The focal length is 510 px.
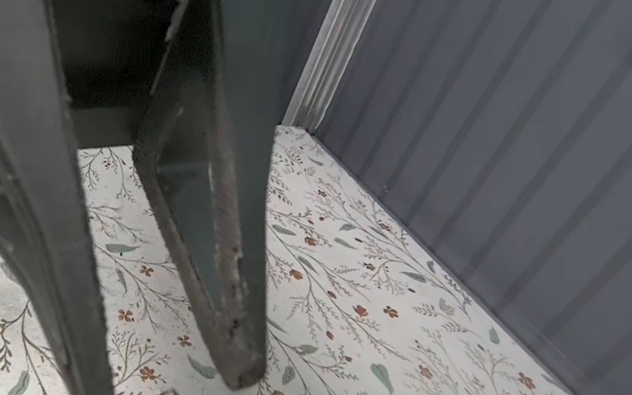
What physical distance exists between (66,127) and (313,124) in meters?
0.882

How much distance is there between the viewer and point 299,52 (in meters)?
0.883

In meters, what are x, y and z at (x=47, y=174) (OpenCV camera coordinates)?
(-0.045, -0.004, 0.078)

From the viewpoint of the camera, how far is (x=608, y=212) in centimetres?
63.5

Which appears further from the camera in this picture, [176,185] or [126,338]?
[126,338]

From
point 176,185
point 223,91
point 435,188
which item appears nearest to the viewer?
point 223,91

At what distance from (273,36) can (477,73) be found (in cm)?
67.5

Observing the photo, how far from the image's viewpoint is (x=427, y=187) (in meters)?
0.793

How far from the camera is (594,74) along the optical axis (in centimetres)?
64.8

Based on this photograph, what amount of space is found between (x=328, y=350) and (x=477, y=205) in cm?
33.6

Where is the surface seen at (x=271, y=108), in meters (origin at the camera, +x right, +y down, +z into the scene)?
(-0.010, -0.017, 0.107)

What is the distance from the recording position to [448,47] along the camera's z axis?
773 mm

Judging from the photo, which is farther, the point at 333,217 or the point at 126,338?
the point at 333,217

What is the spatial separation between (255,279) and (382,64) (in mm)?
789

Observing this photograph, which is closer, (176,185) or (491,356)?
(176,185)

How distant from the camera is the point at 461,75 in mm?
761

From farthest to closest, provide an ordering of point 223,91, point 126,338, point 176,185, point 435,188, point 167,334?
point 435,188 → point 167,334 → point 126,338 → point 176,185 → point 223,91

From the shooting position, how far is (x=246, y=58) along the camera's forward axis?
0.105 meters

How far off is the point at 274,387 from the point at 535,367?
1.079 feet

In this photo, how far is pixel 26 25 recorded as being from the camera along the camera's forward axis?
3.08 inches

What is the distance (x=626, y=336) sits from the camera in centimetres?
62.0

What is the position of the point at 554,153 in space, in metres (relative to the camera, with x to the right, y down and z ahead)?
(0.253, -0.043, 0.675)

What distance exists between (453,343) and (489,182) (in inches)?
8.80
